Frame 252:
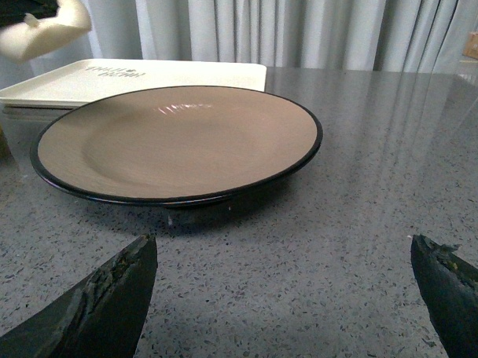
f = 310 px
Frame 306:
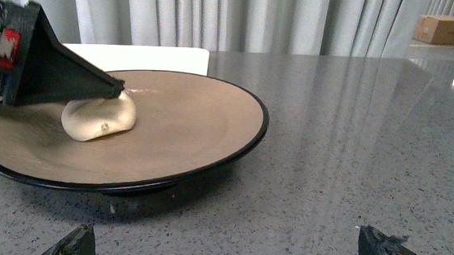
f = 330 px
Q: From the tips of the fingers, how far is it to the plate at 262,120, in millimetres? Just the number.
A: 154
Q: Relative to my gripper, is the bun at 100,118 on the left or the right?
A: left
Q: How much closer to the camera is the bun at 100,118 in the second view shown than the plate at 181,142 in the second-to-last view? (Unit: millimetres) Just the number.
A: 40
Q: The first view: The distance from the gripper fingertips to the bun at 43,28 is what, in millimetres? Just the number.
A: 253
